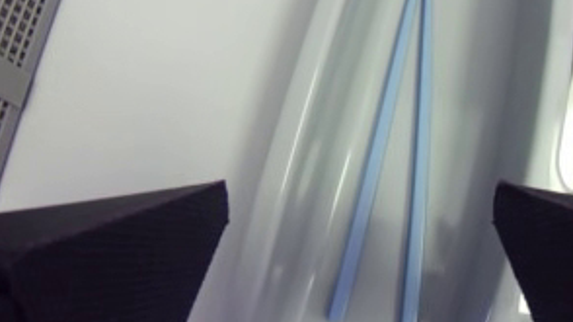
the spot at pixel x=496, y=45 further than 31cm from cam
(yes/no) No
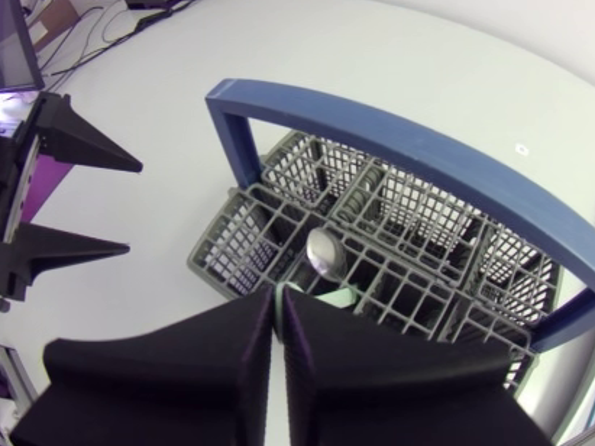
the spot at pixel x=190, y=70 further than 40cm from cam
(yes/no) Yes
